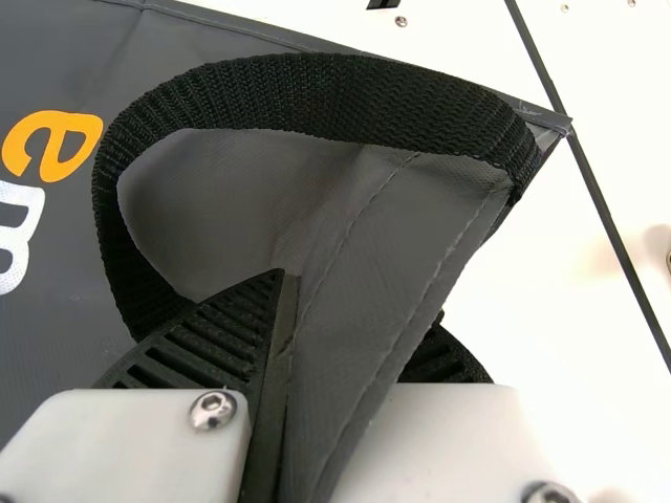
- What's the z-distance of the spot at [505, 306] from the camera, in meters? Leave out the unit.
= 0.404
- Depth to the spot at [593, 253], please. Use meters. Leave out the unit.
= 0.453
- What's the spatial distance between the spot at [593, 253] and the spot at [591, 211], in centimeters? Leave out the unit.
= 5.0
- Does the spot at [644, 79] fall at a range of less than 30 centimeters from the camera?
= nope
